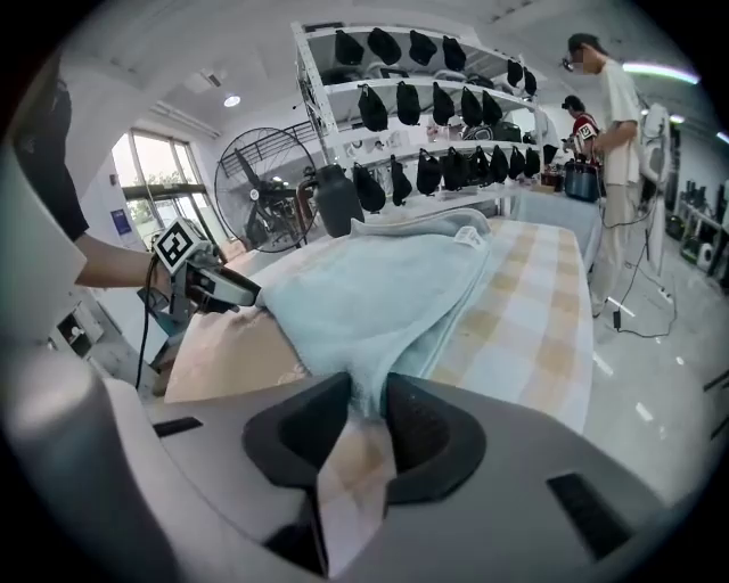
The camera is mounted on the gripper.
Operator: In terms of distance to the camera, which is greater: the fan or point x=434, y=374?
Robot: fan
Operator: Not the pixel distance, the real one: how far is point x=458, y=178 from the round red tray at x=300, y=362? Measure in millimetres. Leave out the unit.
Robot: not in view
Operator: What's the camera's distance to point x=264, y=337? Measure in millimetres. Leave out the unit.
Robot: 209
